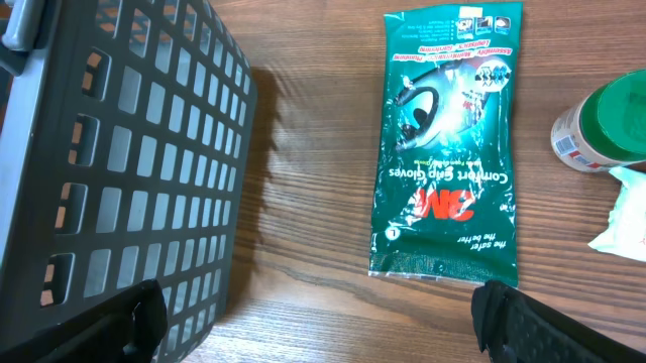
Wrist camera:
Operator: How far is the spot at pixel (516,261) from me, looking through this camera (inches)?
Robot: 12 inches.
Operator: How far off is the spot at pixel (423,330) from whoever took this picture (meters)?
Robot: 0.34 meters.
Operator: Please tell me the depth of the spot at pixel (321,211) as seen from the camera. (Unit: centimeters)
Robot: 38 centimeters.
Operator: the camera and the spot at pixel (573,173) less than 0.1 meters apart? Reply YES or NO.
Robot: NO.
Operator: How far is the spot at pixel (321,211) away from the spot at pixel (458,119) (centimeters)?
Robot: 18 centimeters.
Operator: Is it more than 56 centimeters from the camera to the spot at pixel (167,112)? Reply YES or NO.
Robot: NO.
